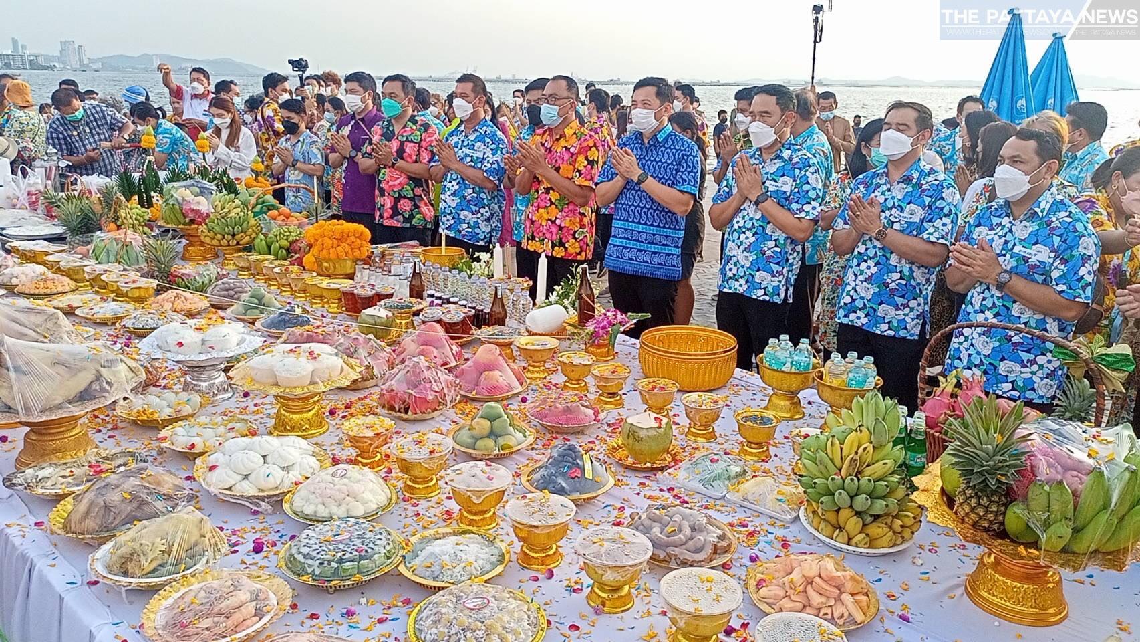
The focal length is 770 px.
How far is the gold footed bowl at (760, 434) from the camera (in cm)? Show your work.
Edges: (756, 408), (756, 461)
Physical size ≈ 15.3 cm
Apparent size = 461 − 408 = 53 px
Depth = focal length × physical size / apparent size = 770 × 15.3 / 53 = 222.3 cm
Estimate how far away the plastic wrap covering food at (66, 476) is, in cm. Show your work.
Edges: (10, 488), (142, 453)
Physical size ≈ 35.6 cm
Apparent size = √((142 − 10)² + (488 − 453)²) = 137 px
Depth = focal length × physical size / apparent size = 770 × 35.6 / 137 = 200.1 cm
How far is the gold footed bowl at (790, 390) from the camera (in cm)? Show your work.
Edges: (758, 356), (802, 417)
Physical size ≈ 24.8 cm
Apparent size = √((802 − 758)² + (417 − 356)²) = 75 px
Depth = focal length × physical size / apparent size = 770 × 24.8 / 75 = 254.6 cm
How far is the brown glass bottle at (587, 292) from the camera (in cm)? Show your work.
Edges: (584, 266), (585, 326)
Physical size ≈ 25.1 cm
Apparent size = √((585 − 584)² + (326 − 266)²) = 60 px
Depth = focal length × physical size / apparent size = 770 × 25.1 / 60 = 322.1 cm
